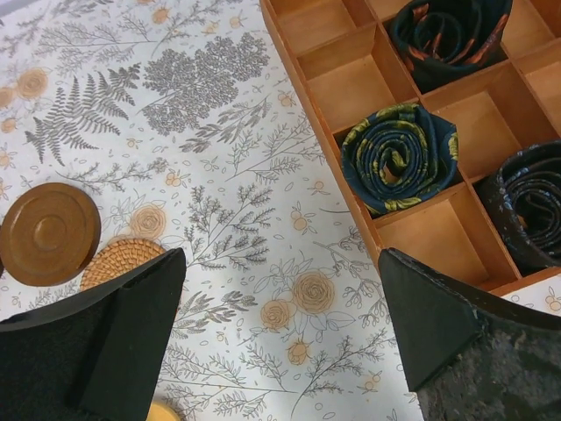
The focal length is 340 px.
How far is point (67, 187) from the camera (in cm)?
36.3
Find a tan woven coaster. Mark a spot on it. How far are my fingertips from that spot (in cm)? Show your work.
Where the fingertips would meet: pixel (282, 257), depth ≈ 14.9 cm
Tan woven coaster: pixel (119, 258), depth ≈ 34.4 cm
Forward = object depth - fingertip depth = 34.4 - 14.9 = 19.5 cm
Right of the fingertips ≈ -16.5 cm
Down from the fingertips ≈ 2.6 cm
Total distance = sqrt(forward^2 + right^2 + down^2) = sqrt(19.5^2 + (-16.5)^2 + 2.6^2) = 25.7 cm
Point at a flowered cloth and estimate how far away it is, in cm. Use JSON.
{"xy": [400, 153], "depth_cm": 29.9}
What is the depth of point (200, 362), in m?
0.32
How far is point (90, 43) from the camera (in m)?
0.41
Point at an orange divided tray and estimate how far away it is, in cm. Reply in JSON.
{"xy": [347, 72], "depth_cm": 35.4}
